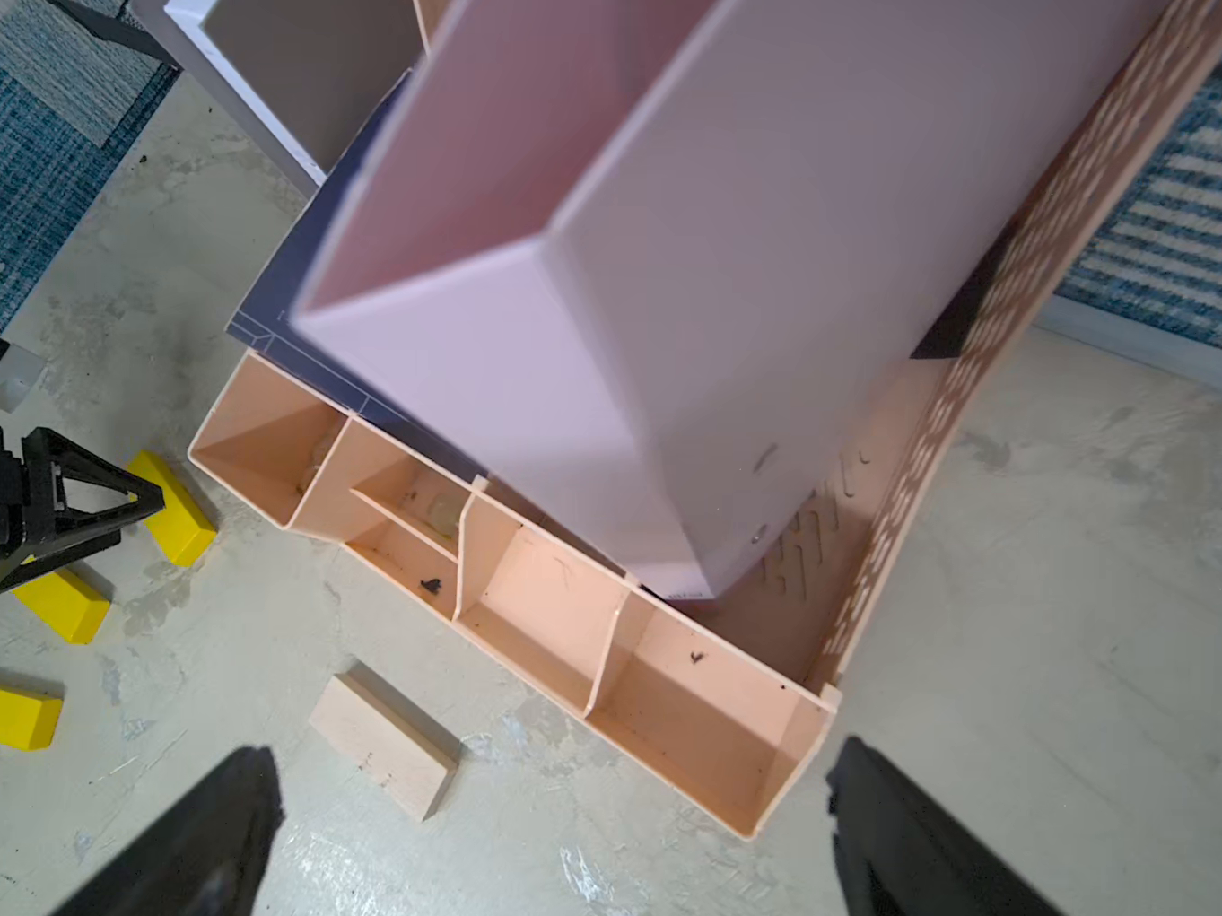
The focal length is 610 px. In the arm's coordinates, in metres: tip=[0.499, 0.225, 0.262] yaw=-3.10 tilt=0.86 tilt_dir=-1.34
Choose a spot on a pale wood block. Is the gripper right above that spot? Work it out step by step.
Pale wood block: pixel (408, 765)
Going straight down, the gripper lands at: (651, 741)
Gap right in the image ≈ -0.133 m
Gap up in the image ≈ -0.013 m
Image right, in the arm's axes = (cos(yaw), sin(yaw)) = (cos(-3.10), sin(-3.10)) = (-0.999, -0.042)
Image up, in the arm's axes = (-sin(yaw), cos(yaw)) = (0.042, -0.999)
Move = gap right * image right + gap up * image up = -0.133 * (-0.999, -0.042) + (-0.013) * (0.042, -0.999) = (0.132, 0.019) m
New position = tip + move = (0.499, 0.225) + (0.132, 0.019) = (0.631, 0.244) m
Distance to move = sqrt(0.132^2 + 0.019^2) = 0.133 m
Lined up (within 0.02 m)? 0.133 >= 0.02, so no
